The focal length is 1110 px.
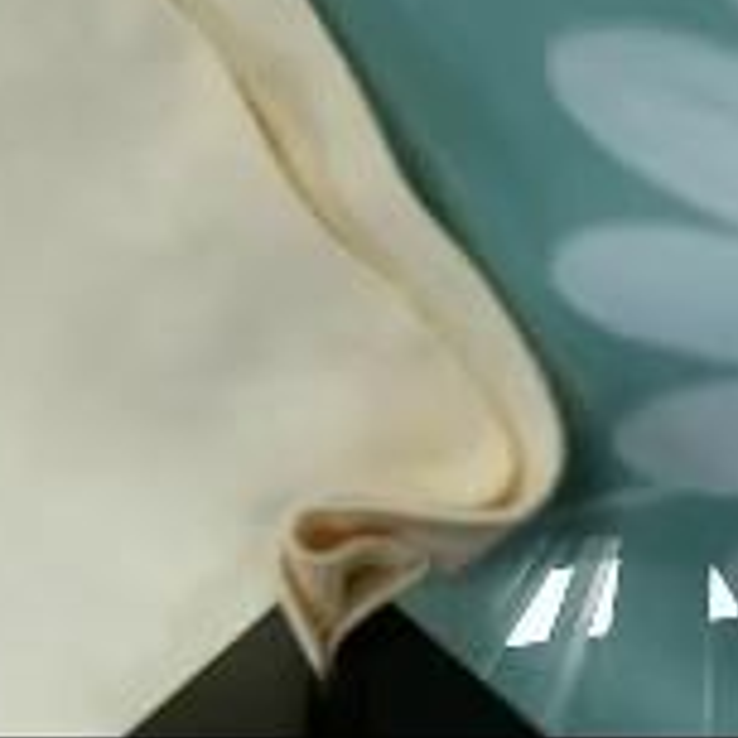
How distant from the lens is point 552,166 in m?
0.133

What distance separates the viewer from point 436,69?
0.134 m

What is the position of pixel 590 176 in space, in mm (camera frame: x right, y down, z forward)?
(26, -23, 131)

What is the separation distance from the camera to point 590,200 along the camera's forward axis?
133 mm

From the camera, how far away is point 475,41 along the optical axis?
0.128 metres

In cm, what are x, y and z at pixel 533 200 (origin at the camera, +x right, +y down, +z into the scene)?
(2.0, -2.1, 13.7)

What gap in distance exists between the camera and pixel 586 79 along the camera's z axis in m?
0.125

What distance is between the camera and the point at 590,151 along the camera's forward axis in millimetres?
129

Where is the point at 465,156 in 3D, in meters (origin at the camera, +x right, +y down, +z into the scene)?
(0.012, -0.026, 0.139)

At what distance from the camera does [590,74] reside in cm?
12.4

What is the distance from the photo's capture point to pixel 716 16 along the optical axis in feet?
0.372

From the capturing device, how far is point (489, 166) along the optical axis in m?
0.138

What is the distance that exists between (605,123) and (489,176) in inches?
0.68
